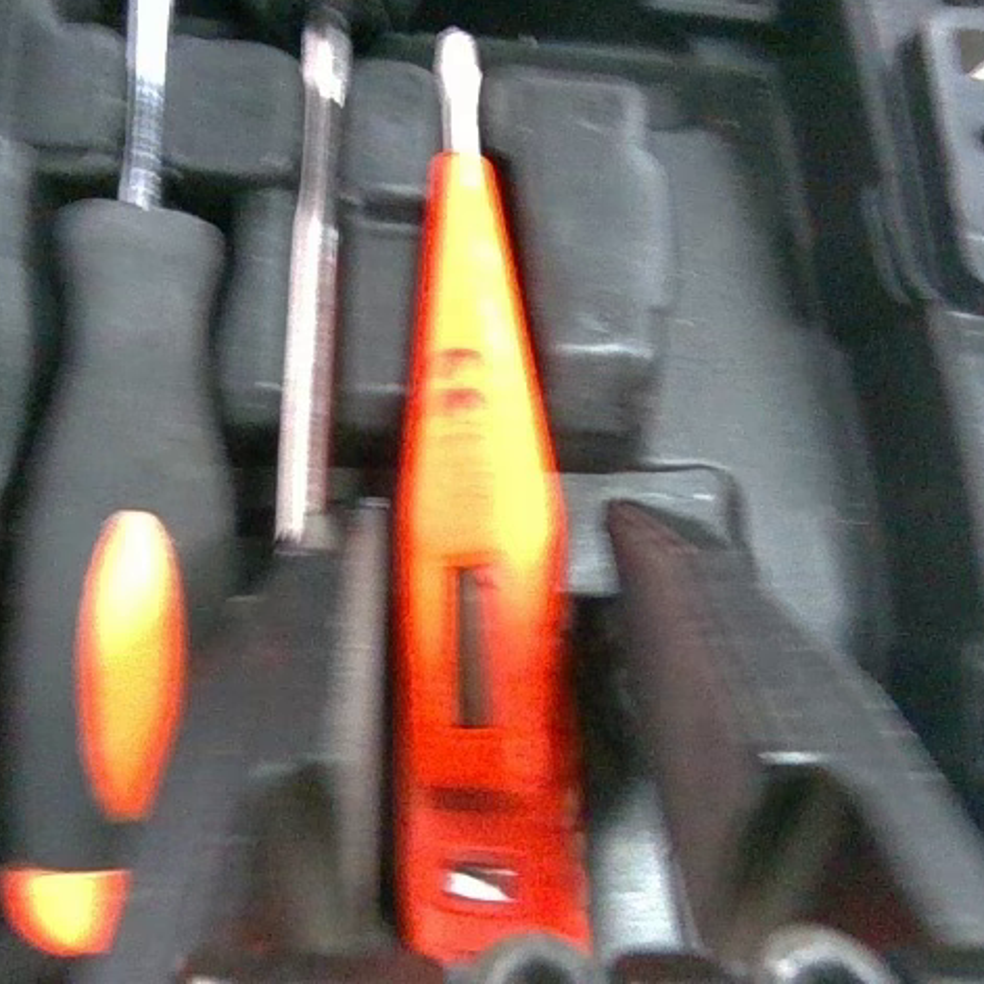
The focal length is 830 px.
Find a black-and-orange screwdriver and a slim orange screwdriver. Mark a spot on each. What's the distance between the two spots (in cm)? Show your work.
Black-and-orange screwdriver: pixel (122, 567), depth ≈ 8.2 cm
Slim orange screwdriver: pixel (489, 774), depth ≈ 7.7 cm
Offset in the image plane ≈ 4.1 cm
Depth offset = 8.2 - 7.7 = 0.5 cm
Straight-line distance = √(offset in the image plane² + depth offset²) = √(4.1² + 0.5²) = 4.1 cm
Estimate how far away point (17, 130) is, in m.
0.096
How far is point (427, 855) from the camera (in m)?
0.077
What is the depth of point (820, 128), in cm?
12.1
